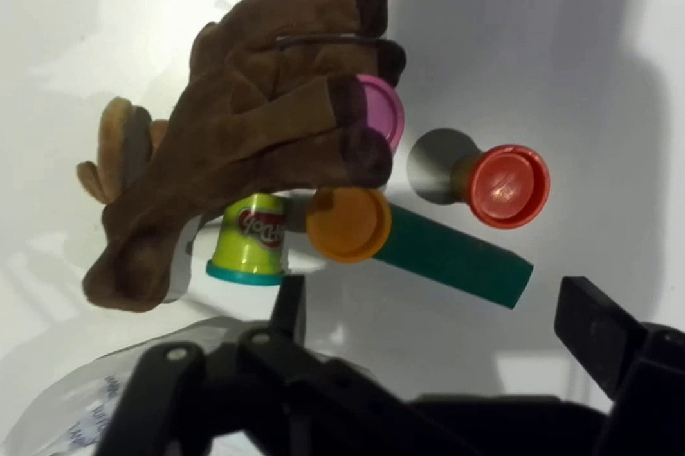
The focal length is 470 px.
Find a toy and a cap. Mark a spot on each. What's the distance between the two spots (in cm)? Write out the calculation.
Toy: pixel (269, 133), depth ≈ 24.6 cm
Cap: pixel (349, 210), depth ≈ 28.3 cm
Gap in the image plane ≈ 5.7 cm
Depth gap = 28.3 - 24.6 = 3.7 cm
Distance = √(gap in the image plane² + depth gap²) = √(5.7² + 3.7²) = 6.8 cm
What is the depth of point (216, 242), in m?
0.33
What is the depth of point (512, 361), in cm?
37.7
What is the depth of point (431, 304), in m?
0.36
